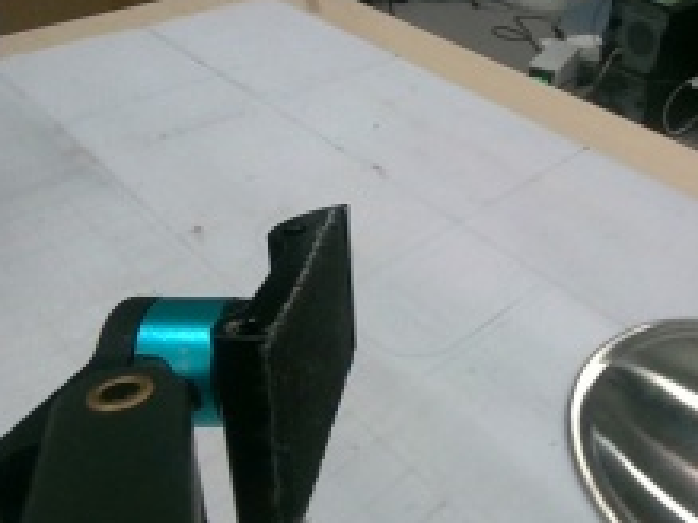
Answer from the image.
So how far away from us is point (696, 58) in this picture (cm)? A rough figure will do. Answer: That's 156 cm.
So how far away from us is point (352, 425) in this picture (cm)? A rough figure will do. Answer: That's 30 cm.
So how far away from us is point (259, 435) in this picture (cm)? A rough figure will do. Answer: That's 7 cm.
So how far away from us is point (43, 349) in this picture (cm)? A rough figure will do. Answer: That's 34 cm.
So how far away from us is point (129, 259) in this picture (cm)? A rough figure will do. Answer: That's 39 cm.
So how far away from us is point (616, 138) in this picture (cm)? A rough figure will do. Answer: That's 48 cm.
